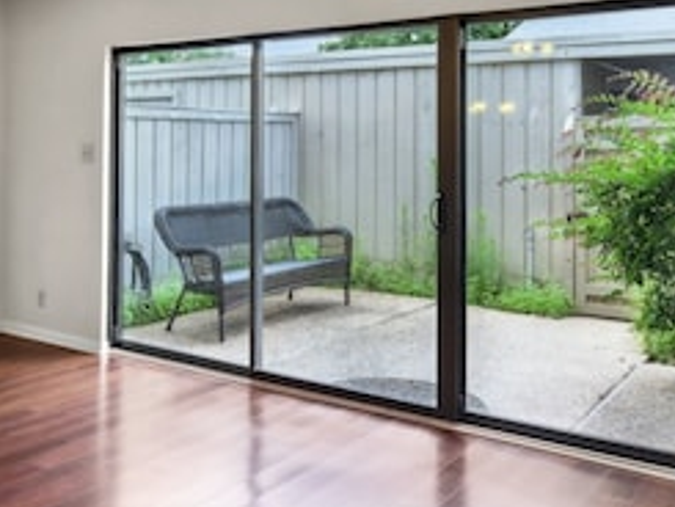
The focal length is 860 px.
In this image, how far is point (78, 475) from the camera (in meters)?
3.50

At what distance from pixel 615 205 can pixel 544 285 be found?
515 mm

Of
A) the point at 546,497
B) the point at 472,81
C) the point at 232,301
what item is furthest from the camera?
the point at 232,301

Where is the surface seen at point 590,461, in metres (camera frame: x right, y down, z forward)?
(1.05, 0.85, 3.80)

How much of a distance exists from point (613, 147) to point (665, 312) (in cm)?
74

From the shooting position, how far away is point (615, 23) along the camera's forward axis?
3.71 metres

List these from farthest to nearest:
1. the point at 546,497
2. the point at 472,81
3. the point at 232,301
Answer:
the point at 232,301 → the point at 472,81 → the point at 546,497

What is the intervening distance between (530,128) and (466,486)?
161cm

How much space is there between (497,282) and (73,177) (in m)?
2.89

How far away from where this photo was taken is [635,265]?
3882 millimetres

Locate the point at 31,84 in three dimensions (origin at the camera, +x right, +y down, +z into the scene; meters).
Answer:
(-2.10, -1.16, 5.64)

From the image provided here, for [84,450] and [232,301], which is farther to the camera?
[232,301]

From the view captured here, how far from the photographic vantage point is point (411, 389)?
14.7 ft

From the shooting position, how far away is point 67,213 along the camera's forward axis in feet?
18.2

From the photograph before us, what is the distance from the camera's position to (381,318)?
4629mm

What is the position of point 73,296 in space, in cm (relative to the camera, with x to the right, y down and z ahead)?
(-174, 27, 558)

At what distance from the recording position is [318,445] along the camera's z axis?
12.9ft

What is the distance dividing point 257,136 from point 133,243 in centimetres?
121

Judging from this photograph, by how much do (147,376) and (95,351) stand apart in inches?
27.1

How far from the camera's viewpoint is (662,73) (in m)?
3.67

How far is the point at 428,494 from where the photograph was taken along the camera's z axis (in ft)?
11.2

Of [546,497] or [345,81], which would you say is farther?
[345,81]

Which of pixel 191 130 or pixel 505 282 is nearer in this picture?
pixel 505 282
